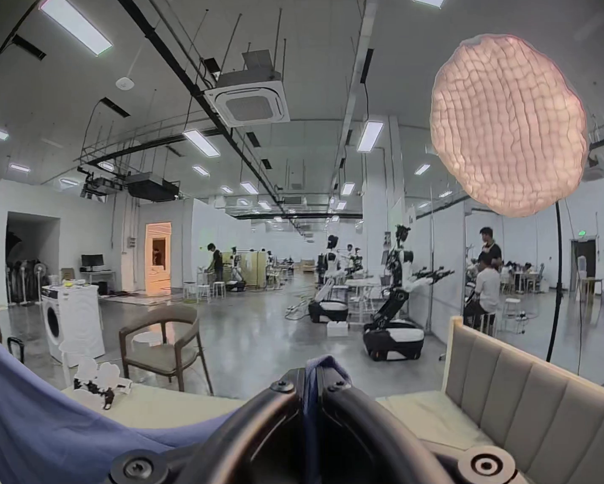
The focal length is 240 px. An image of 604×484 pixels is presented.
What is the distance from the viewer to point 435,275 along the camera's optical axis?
91.15 inches

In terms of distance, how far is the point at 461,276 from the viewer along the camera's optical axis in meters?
2.292

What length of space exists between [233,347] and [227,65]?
17.993 feet

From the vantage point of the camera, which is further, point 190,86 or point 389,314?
point 190,86

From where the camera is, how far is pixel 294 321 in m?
4.216

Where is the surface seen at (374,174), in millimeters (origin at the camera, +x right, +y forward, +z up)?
(1956, 6218, 1854)

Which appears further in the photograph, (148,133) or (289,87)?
(148,133)

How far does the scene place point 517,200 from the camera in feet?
2.654

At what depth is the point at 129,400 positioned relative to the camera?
798mm

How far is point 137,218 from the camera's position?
667.2cm

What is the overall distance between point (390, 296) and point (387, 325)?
34.0 cm

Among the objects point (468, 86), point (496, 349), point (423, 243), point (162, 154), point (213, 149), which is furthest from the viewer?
point (162, 154)

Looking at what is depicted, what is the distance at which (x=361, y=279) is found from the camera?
4.223 metres

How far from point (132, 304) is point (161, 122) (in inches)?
202.63

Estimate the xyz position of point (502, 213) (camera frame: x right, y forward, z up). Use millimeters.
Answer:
(988, 914, 170)

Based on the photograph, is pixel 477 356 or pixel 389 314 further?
pixel 389 314

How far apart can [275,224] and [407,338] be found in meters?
6.424

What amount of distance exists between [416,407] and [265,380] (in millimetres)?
1637

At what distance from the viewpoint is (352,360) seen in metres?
2.455

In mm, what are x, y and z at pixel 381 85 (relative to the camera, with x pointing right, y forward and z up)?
(1782, 4730, 3722)

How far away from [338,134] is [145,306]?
23.679 ft

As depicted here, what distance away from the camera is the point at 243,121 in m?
3.458

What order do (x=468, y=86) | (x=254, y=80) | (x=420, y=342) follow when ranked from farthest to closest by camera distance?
(x=254, y=80), (x=420, y=342), (x=468, y=86)
